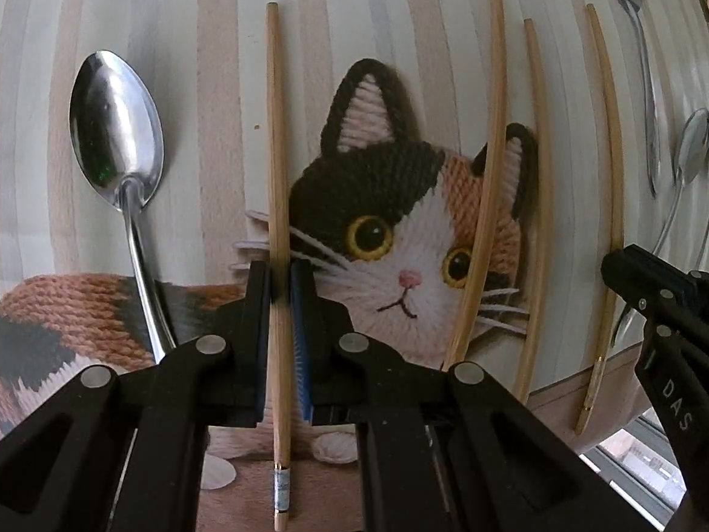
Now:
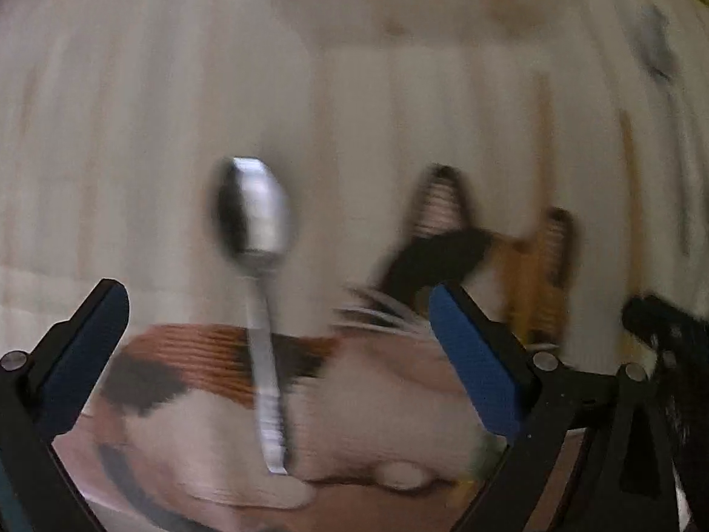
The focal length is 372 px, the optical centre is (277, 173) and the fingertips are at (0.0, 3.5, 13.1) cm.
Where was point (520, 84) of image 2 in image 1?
out of view
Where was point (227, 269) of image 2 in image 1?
[98, 199]
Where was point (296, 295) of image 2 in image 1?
[185, 231]
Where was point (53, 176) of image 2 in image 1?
out of view
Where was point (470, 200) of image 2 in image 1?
[406, 106]
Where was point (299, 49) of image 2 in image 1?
out of view
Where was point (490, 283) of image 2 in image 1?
[435, 210]
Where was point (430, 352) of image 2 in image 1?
[364, 300]
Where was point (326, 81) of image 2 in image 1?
out of view
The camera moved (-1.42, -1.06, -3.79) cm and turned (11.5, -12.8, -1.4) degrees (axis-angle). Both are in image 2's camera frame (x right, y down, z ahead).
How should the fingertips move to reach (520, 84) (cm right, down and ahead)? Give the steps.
Same point in image 1: out of view, so can't triangulate
Estimated depth ~ 15.6 cm
Right of the camera ~ 12.4 cm
Down from the camera ~ -4.5 cm
Offset = (right, down, depth) - fingertips = (12.4, -4.5, 15.6) - (0.0, 3.5, 13.1) = (12.4, -8.0, 2.5) cm
Between the fingers? no
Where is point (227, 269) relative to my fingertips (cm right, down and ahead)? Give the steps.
Same point in image 1: (98, 199)
Lens distortion: too large to triangulate
Estimated depth ~ 16.6 cm
Right of the camera = (x - centre x) * depth / focal length = (227 - 277) * 16.6 / 372 = -2.2 cm
Down from the camera = (y - centre y) * depth / focal length = (269 - 173) * 16.6 / 372 = 4.3 cm
Offset = (right, down, depth) - fingertips = (-2.2, 4.3, 16.6) - (0.0, 3.5, 13.1) = (-2.2, 0.8, 3.5) cm
Between the fingers? no
